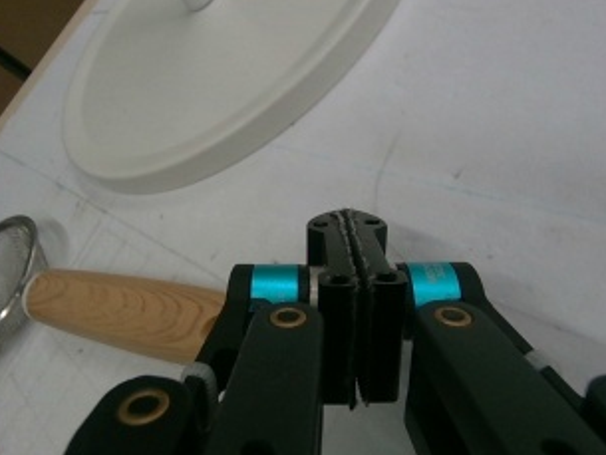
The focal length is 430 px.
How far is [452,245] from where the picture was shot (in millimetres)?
105

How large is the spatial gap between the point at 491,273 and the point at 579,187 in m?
0.027

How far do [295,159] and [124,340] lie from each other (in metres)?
0.079

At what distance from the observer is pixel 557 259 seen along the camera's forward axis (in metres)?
0.092

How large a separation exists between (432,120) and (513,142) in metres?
0.024

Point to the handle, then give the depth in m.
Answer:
[120,312], 0.131 m

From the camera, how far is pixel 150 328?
123 millimetres

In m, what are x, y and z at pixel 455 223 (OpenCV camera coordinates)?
(0.038, -0.001, 0.107)

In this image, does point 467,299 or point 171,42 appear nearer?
point 467,299

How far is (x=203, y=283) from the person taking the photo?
0.468 feet

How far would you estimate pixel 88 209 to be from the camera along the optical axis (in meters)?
0.202

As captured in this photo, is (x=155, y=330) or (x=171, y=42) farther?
(x=171, y=42)

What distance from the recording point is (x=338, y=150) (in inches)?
5.44

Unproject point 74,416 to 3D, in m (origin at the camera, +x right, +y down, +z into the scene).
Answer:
(-0.079, 0.065, 0.146)

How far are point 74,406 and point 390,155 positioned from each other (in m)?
0.136

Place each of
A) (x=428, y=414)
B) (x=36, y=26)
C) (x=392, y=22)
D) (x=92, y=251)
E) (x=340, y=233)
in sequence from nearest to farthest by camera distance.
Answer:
(x=428, y=414), (x=340, y=233), (x=392, y=22), (x=92, y=251), (x=36, y=26)

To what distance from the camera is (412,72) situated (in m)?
0.137

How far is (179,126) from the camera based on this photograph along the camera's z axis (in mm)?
173
